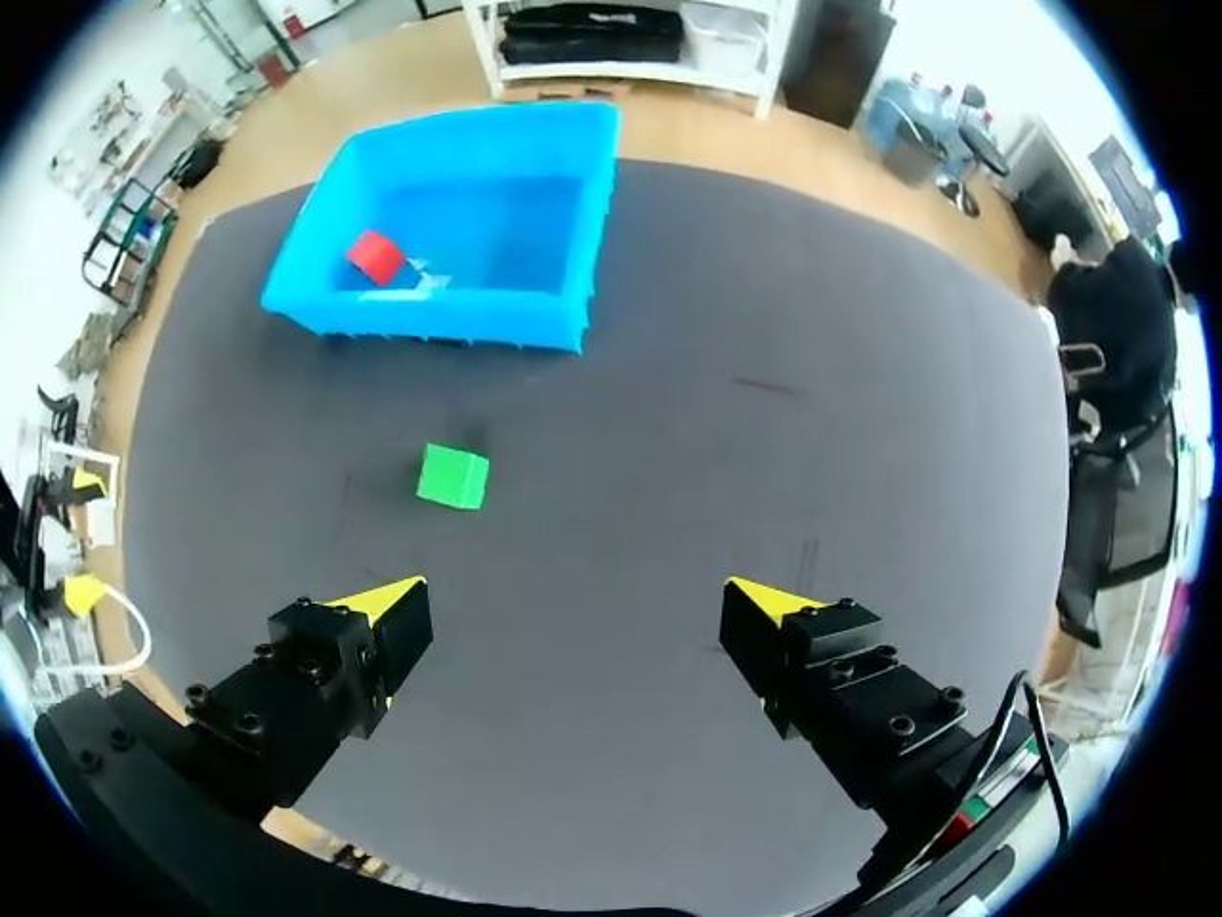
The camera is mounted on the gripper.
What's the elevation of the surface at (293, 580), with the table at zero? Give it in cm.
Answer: around 0.0 centimeters
